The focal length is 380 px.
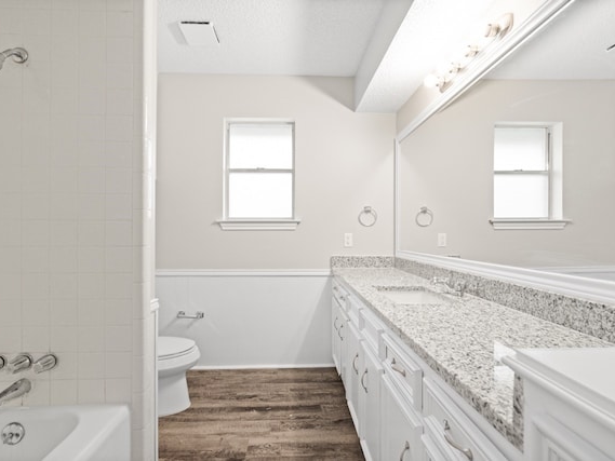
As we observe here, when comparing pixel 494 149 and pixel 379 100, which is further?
pixel 379 100

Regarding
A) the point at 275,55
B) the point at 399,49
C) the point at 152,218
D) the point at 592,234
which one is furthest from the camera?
the point at 275,55

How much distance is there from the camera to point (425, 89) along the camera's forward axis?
8.39 ft

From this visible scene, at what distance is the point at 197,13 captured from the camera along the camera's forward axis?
2313 mm

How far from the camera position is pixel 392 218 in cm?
320

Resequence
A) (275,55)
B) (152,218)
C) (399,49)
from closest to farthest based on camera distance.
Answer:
(152,218), (399,49), (275,55)

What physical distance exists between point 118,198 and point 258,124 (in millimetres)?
2129

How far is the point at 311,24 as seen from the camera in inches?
96.0

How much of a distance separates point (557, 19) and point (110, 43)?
1.51 m

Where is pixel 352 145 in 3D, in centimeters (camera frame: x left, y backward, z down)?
(-38, -318, -72)

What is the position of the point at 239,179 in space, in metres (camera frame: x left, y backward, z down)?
(0.58, -3.24, -0.44)

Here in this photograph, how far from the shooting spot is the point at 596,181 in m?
1.12

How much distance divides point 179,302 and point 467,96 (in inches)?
100

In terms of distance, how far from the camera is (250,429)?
2.18 m

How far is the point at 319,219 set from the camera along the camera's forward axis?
3.16 m

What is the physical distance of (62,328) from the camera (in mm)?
1279

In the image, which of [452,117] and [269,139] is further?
[269,139]

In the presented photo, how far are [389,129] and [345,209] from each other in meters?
0.78

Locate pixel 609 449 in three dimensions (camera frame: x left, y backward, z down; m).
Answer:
(-0.31, -0.39, 0.23)

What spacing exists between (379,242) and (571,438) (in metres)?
2.77

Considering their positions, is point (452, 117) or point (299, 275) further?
point (299, 275)

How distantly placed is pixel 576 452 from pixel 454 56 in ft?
6.75

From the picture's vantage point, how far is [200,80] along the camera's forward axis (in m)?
3.13
